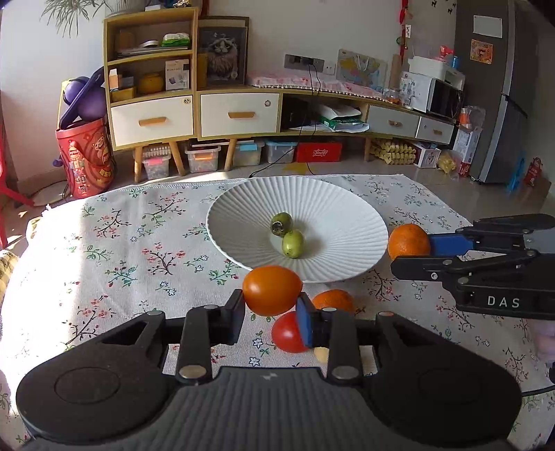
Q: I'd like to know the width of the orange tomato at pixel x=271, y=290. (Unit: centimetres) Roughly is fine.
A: 3 centimetres
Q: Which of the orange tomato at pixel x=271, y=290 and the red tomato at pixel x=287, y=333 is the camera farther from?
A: the red tomato
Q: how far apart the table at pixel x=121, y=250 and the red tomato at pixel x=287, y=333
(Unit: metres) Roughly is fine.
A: 0.22 metres
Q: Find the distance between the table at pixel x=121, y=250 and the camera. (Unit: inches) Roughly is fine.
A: 11 inches
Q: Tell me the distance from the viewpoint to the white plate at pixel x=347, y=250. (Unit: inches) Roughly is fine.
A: 11 inches
